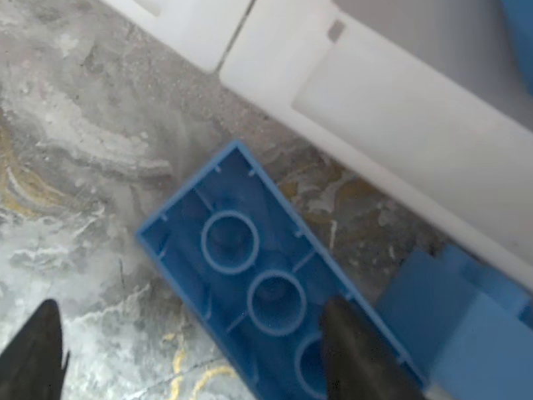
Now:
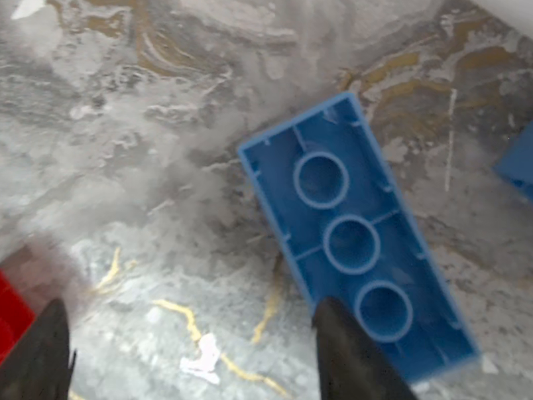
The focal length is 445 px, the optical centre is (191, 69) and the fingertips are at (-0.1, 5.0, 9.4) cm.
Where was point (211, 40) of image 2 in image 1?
[80, 174]
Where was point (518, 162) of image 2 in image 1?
[395, 309]
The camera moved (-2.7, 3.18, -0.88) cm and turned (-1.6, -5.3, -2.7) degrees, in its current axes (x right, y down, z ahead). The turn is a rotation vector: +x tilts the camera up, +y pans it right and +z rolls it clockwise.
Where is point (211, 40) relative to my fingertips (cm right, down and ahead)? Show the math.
In image 1: (80, 174)
Lens distortion: small
Corrected for the turn = (80, 174) rotated by (1.6, 5.3, 2.7) degrees = (119, 155)
Parallax in y = 155 - 40 = 115 px
Pixels from centre = 155 - 69 = 86 px
Depth = (focal length * move down - pixels from centre * move ahead) / parallax = (445 * 3.18 - 86 * (-0.88)) / 115 = (1415.1 - (-75.68)) / 115 = 1490.78 / 115 = 13.0 cm
Right of the camera = (x - centre x) * depth / focal length = (211 - 191) * 13.0 / 445 = 0.6 cm
Down from the camera = (y - centre y) * depth / focal length = (40 - 69) * 13.0 / 445 = -0.8 cm
From the fingertips = (right, down, depth) - fingertips = (0.6, -0.8, 13.0) - (-0.1, 5.0, 9.4) = (0.7, -5.8, 3.6) cm
If I closed now, would that point be between the fingertips? no
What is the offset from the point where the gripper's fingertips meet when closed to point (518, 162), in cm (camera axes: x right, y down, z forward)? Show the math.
In image 1: (395, 309)
Lens distortion: small
Corrected for the turn = (395, 309) rotated by (1.6, 5.3, 2.7) degrees = (432, 315)
Parallax in y = 315 - 162 = 153 px
Pixels from centre = 315 - 69 = 246 px
Depth = (focal length * move down - pixels from centre * move ahead) / parallax = (445 * 3.18 - 246 * (-0.88)) / 153 = (1415.1 - (-216.48)) / 153 = 1631.58 / 153 = 10.7 cm
Right of the camera = (x - centre x) * depth / focal length = (518 - 191) * 10.7 / 445 = 7.9 cm
Down from the camera = (y - centre y) * depth / focal length = (162 - 69) * 10.7 / 445 = 2.2 cm
From the fingertips = (right, down, depth) - fingertips = (7.9, 2.2, 10.7) - (-0.1, 5.0, 9.4) = (8.0, -2.8, 1.3) cm
If I closed now, would that point be between the fingertips? no
